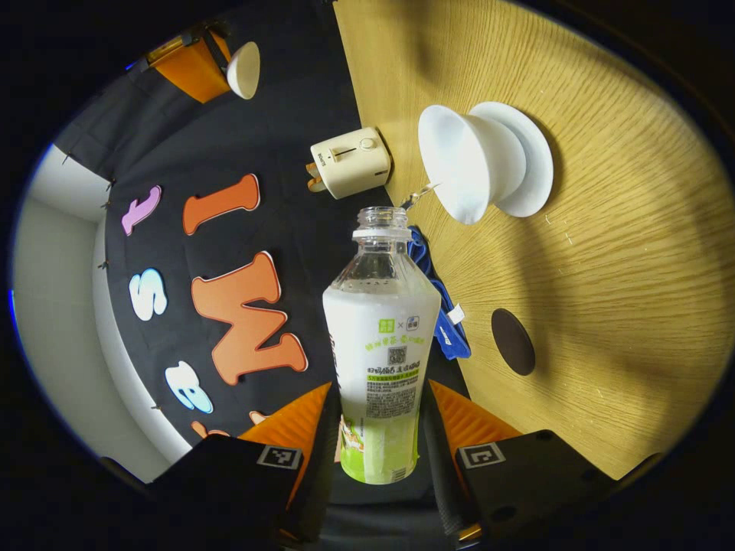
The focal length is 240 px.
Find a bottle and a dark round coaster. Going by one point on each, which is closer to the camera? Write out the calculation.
Bottle: pixel (382, 299), depth ≈ 9.5 cm
Dark round coaster: pixel (511, 337), depth ≈ 26.1 cm
Depths: 9.5 < 26.1
Answer: bottle
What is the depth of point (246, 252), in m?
0.613
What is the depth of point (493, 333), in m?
0.311
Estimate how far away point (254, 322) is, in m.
0.580
